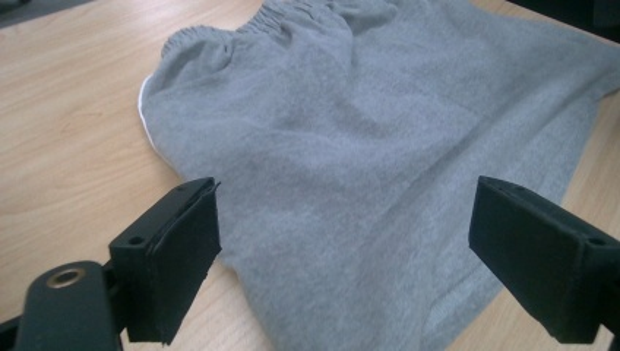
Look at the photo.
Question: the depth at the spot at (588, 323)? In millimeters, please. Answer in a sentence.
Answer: From where the picture was taken, the spot at (588, 323) is about 65 millimeters away.

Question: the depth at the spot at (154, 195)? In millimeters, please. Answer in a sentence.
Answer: From where the picture was taken, the spot at (154, 195) is about 223 millimeters away.

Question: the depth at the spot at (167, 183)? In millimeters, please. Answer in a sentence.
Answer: From where the picture was taken, the spot at (167, 183) is about 229 millimeters away.

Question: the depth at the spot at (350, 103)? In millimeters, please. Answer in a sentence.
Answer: From where the picture was taken, the spot at (350, 103) is about 266 millimeters away.

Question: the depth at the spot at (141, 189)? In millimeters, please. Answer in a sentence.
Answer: From where the picture was taken, the spot at (141, 189) is about 225 millimeters away.

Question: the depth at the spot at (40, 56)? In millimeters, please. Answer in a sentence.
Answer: From where the picture was taken, the spot at (40, 56) is about 305 millimeters away.

